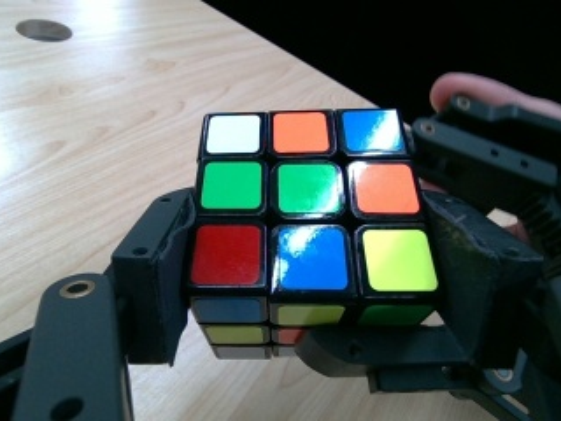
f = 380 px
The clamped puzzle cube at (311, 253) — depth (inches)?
~3.4 in
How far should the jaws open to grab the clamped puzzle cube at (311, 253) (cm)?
~5.5 cm
